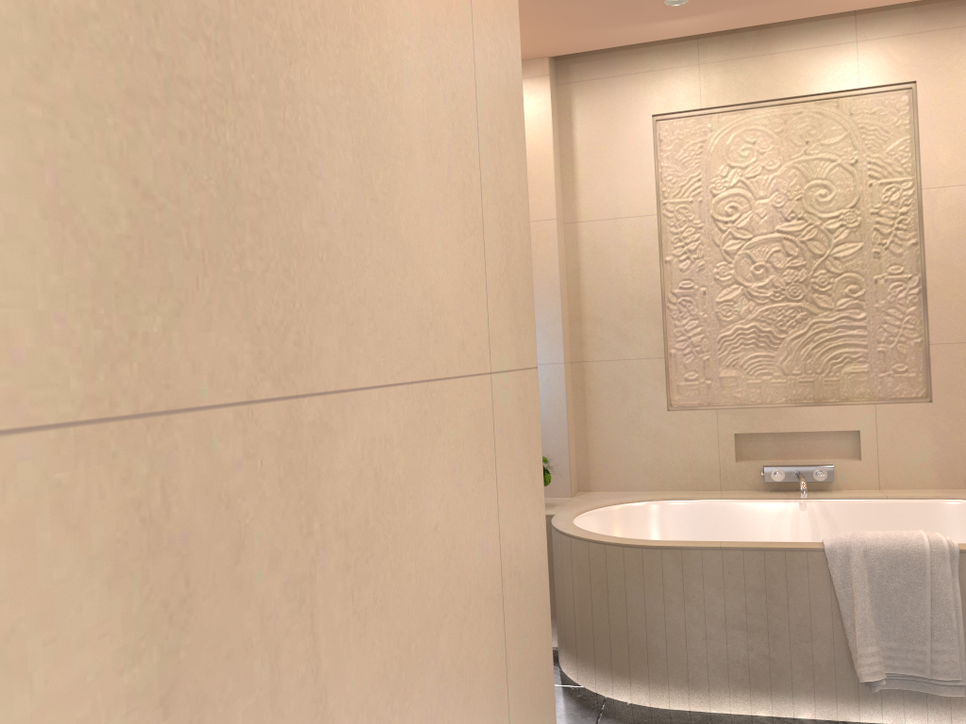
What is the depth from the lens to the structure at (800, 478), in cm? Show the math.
Edges: (763, 479), (834, 478)
Real span parallel to the image plane ~ 29.2 cm
Span in pixels = sqrt((834 - 763)**2 + (479 - 478)**2) = 71 px
Focal length ~ 840 px
Distance = focal length * real span / span in pixels = 840 * 29.2 / 71 = 345.5 cm
